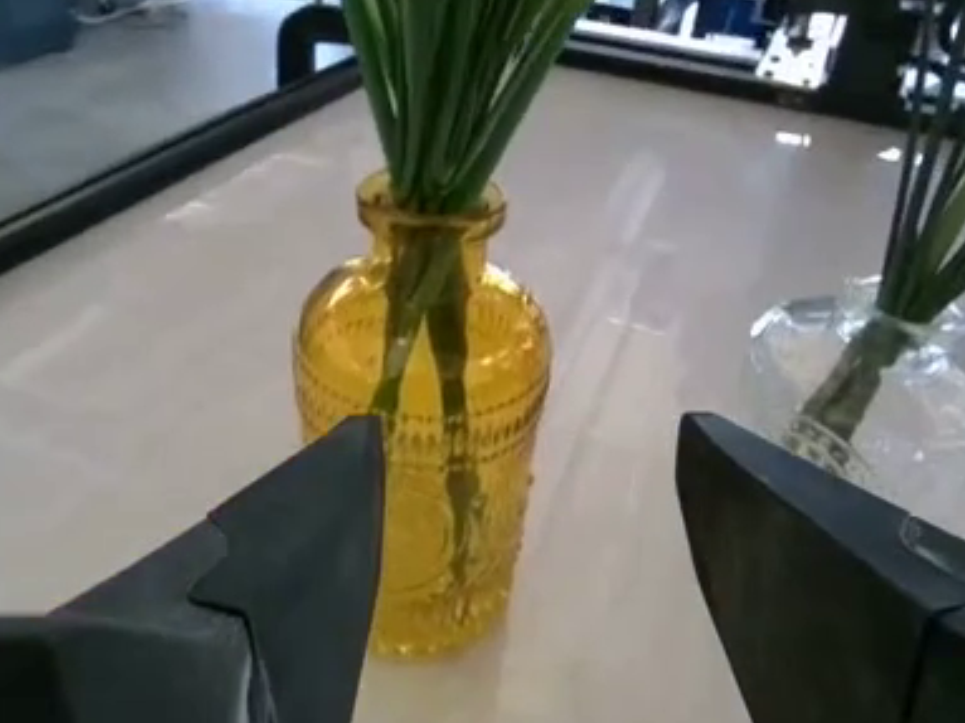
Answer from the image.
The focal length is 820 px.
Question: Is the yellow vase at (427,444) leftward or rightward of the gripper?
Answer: Left

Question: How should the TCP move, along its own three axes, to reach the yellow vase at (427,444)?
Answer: Left: 17 mm, down: 37 mm and forward: 69 mm

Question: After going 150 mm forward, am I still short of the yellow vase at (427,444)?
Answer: No

